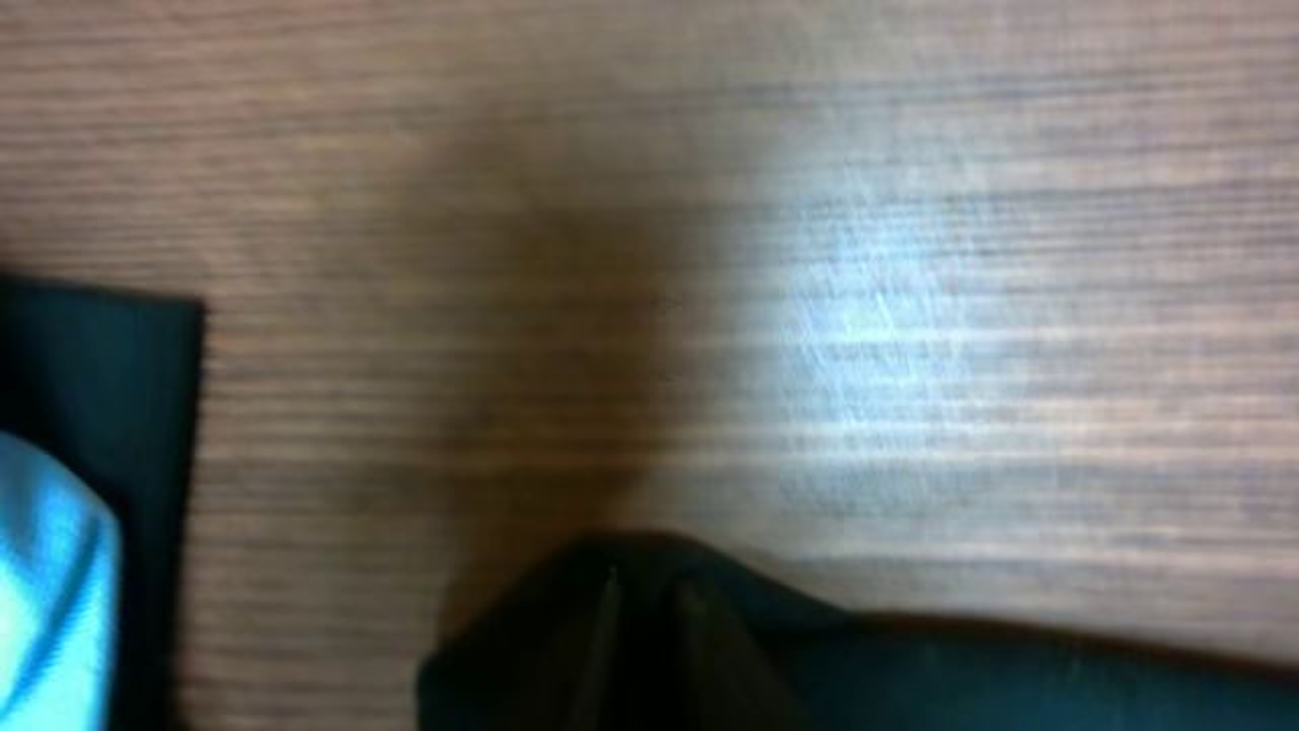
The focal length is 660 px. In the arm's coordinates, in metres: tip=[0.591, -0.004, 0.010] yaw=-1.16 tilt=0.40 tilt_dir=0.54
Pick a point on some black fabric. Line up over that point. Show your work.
Black fabric: pixel (96, 348)
Going straight down, the gripper lands at: (649, 579)
Error right in the image ≈ -0.086 m
Error up in the image ≈ 0.035 m
Image right, in the arm's axes = (cos(yaw), sin(yaw)) = (cos(-1.16), sin(-1.16)) = (0.399, -0.917)
Image up, in the arm's axes = (-sin(yaw), cos(yaw)) = (0.917, 0.399)
Move = error right * image right + error up * image up = -0.086 * (0.399, -0.917) + 0.035 * (0.917, 0.399) = (-0.002, 0.093) m
New position = tip + move = (0.591, -0.004) + (-0.002, 0.093) = (0.589, 0.089) m
Distance to move = sqrt((-0.002)^2 + 0.093^2) = 0.093 m
Lined up before the move (within 0.02 m)? 0.093 >= 0.02, so no
